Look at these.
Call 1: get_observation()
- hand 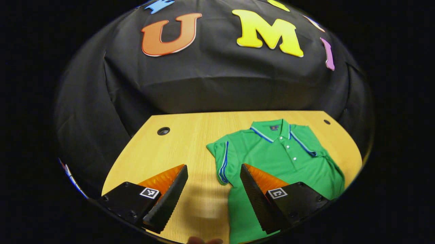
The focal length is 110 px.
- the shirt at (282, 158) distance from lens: 9.2 in
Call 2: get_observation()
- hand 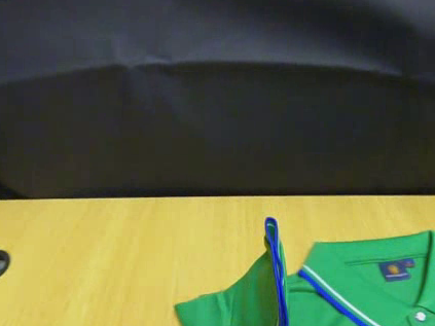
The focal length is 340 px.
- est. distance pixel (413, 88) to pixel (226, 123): 8.6 in
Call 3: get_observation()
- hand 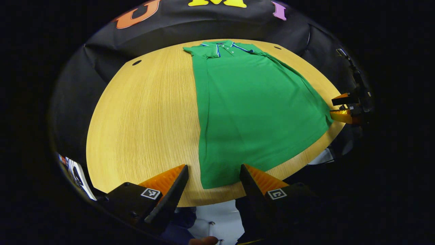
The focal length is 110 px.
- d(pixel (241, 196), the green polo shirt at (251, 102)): 7.1 in
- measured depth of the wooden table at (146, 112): 7.3 in
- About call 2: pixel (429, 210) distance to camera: 13.5 in
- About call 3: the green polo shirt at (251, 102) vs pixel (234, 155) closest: Pixel (234, 155)
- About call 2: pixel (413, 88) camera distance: 12.5 in
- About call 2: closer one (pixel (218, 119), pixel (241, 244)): Pixel (241, 244)
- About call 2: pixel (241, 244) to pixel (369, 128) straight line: 8.2 in
